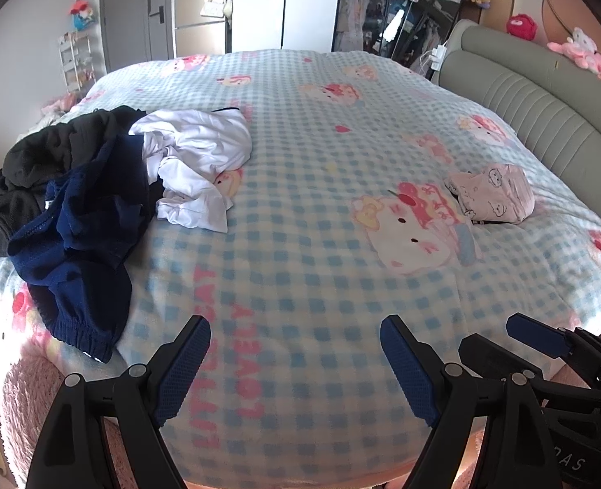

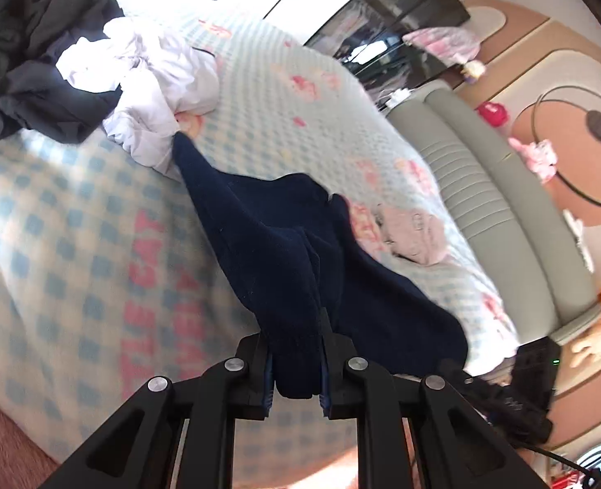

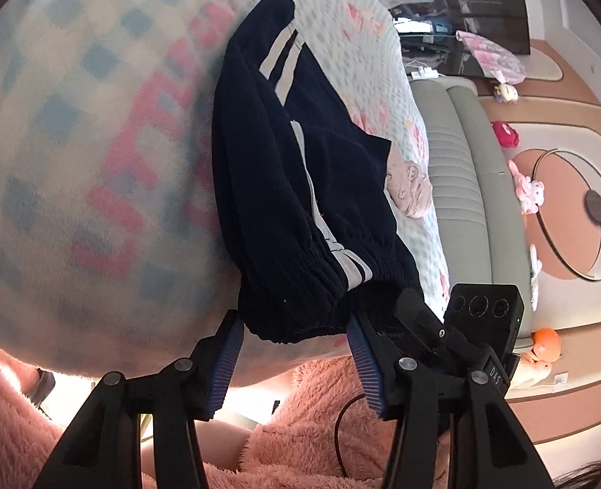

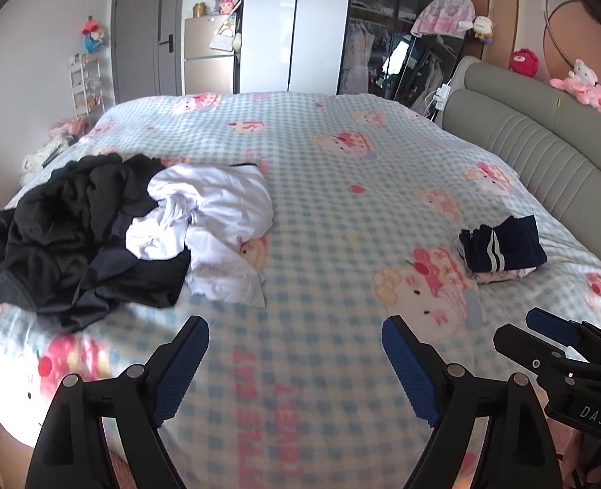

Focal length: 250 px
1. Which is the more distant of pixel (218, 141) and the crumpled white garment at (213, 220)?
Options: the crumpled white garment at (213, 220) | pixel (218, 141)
pixel (218, 141)
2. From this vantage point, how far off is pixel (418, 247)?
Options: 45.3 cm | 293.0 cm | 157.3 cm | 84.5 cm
45.3 cm
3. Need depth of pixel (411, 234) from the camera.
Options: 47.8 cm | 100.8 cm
47.8 cm
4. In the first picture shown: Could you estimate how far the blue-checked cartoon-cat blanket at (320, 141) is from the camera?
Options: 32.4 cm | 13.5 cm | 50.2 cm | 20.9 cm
50.2 cm
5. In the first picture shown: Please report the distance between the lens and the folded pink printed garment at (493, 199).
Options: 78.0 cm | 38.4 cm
38.4 cm
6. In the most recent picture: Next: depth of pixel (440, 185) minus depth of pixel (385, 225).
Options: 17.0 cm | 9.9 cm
17.0 cm
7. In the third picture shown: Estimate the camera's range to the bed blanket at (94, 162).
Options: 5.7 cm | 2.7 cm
5.7 cm
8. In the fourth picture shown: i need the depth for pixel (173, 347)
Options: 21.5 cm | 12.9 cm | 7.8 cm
7.8 cm
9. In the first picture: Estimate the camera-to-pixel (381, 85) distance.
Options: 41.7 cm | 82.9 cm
82.9 cm
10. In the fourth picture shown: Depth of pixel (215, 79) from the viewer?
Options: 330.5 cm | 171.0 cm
171.0 cm
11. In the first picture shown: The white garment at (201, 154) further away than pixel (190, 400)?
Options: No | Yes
Yes
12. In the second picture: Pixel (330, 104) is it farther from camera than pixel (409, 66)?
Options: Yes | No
No
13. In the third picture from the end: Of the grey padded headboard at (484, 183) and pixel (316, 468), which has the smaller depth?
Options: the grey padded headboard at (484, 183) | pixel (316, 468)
pixel (316, 468)
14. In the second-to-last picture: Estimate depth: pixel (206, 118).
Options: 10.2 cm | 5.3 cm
10.2 cm
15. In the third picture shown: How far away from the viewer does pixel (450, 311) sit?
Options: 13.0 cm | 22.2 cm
22.2 cm
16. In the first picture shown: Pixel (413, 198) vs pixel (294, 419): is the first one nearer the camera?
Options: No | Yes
No
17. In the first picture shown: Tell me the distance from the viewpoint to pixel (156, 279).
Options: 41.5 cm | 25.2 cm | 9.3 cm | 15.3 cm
25.2 cm
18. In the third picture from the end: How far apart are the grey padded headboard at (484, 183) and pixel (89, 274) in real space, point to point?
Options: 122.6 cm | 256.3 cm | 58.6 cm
122.6 cm
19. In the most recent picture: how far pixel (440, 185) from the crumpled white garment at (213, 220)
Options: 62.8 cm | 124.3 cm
62.8 cm
